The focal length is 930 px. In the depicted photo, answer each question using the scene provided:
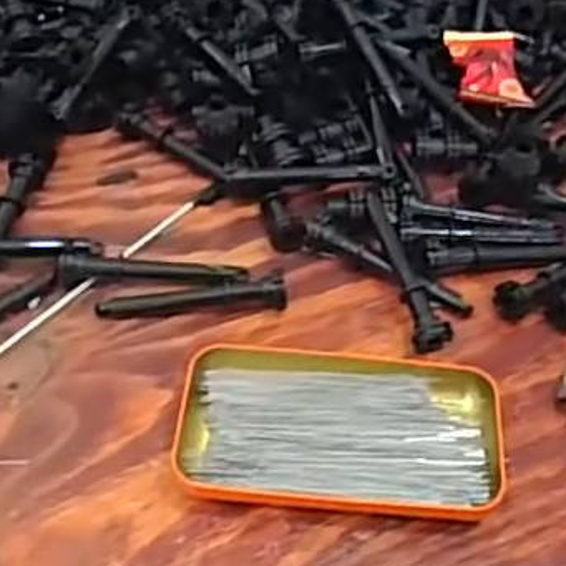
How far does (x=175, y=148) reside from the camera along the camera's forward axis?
0.56 m

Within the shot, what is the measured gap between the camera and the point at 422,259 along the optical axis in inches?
19.60

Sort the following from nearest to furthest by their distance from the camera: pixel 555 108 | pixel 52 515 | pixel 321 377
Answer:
pixel 52 515 < pixel 321 377 < pixel 555 108

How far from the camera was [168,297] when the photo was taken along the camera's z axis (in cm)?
48.3

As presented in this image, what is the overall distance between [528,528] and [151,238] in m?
0.25

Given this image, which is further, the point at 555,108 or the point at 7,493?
the point at 555,108

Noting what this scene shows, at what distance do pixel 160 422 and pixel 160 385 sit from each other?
0.02 m

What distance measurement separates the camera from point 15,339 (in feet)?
1.54

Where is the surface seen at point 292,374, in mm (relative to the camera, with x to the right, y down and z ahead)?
(5, 44, 451)

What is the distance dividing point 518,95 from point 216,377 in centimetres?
26.6

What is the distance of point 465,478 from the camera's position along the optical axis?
41.4 cm

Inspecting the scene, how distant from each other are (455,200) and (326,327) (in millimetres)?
122

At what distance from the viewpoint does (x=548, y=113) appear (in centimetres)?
59.9

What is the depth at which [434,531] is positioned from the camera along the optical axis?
408 millimetres

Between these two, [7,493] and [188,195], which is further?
[188,195]

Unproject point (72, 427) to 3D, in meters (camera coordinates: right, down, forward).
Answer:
(-0.096, 0.066, 0.437)

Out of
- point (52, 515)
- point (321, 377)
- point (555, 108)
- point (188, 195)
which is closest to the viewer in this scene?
point (52, 515)

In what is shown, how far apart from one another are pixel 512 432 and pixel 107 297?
21.3cm

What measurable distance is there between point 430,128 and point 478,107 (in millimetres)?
46

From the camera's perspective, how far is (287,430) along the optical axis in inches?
17.05

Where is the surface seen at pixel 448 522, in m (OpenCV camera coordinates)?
(0.073, 0.105, 0.410)

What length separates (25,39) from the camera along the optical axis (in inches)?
23.82
